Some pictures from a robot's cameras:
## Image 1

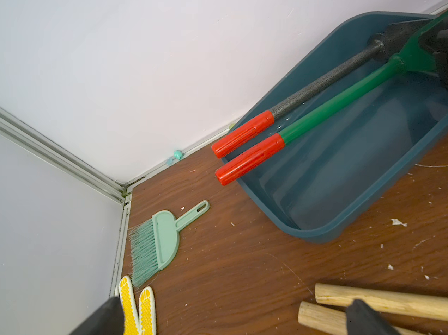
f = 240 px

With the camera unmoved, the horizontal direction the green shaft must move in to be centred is left.
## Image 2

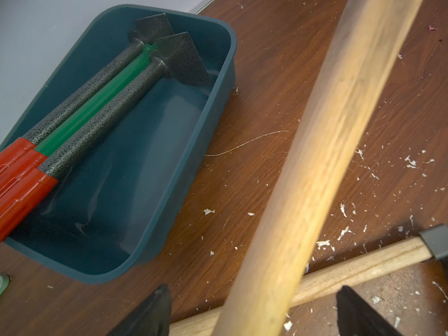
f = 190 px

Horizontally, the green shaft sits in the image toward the left.
